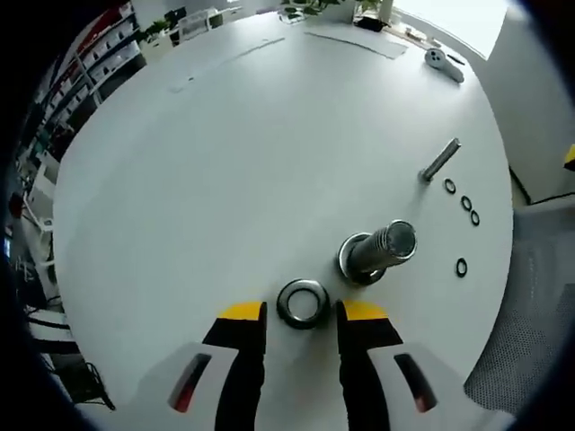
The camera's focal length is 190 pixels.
depth at pixel (159, 160) - 6.6 inches.
straight-line distance pixel (452, 184) to pixel (159, 160) - 13.2 inches.
pixel (168, 280) depth (from camera) - 4.9 inches.
viewer distance to pixel (452, 184) - 6.3 inches.
pixel (411, 186) z-depth - 6.2 inches.
pixel (267, 255) range from camera - 5.3 inches.
pixel (440, 312) camera depth - 4.6 inches.
